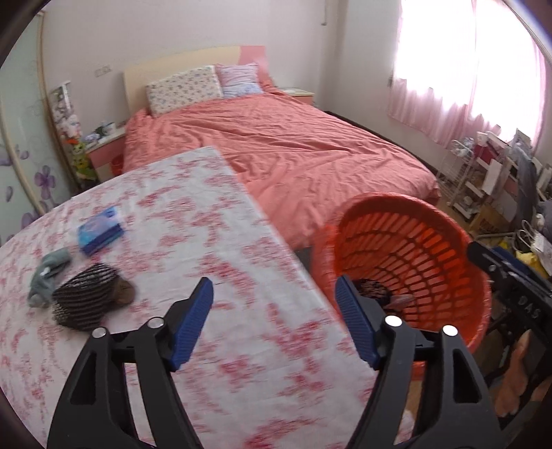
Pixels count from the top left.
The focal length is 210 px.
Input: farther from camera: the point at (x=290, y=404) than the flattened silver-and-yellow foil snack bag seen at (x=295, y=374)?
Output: I'd need a view that shows the flattened silver-and-yellow foil snack bag, and this one doesn't.
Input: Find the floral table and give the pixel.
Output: (x=214, y=241)
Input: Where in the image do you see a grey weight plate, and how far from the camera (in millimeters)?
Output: The camera can't see the grey weight plate from here.
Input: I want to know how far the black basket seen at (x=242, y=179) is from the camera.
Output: There isn't a black basket in this view.
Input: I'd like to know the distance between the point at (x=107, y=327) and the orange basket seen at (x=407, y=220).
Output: 455 mm
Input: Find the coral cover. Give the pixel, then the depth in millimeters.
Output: (x=310, y=155), 915 mm
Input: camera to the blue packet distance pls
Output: 210 mm
